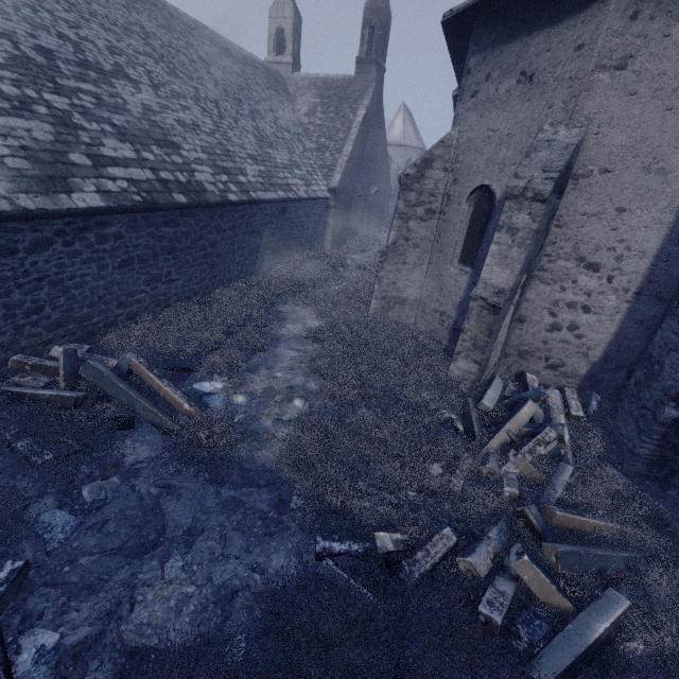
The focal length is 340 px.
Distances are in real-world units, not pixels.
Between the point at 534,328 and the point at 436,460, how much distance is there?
12.4 ft

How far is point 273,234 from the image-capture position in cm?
1268

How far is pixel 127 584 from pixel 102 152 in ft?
25.3

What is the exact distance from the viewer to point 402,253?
927 cm

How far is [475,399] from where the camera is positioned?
683 centimetres

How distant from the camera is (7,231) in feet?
17.1

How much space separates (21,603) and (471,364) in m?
6.89

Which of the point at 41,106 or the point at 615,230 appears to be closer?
the point at 615,230

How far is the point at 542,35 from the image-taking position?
604 cm

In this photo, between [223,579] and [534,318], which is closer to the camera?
[223,579]

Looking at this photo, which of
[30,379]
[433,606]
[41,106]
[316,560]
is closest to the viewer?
[433,606]

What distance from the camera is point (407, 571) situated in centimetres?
344

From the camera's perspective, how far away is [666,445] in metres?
5.25

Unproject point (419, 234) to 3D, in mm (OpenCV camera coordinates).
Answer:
(2134, -2785, 9047)

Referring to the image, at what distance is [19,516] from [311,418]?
3.67 m

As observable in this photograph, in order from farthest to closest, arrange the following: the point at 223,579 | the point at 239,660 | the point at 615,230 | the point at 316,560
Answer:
the point at 615,230, the point at 316,560, the point at 223,579, the point at 239,660

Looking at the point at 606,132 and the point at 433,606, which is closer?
the point at 433,606

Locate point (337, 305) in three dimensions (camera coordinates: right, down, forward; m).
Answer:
(-0.05, -1.04, 10.27)

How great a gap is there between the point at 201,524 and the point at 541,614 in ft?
12.4

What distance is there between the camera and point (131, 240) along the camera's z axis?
720 centimetres

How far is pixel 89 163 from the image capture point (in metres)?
6.55

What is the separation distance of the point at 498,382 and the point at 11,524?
7.67 m

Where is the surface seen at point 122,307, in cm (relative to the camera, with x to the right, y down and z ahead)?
(-474, -71, 741)
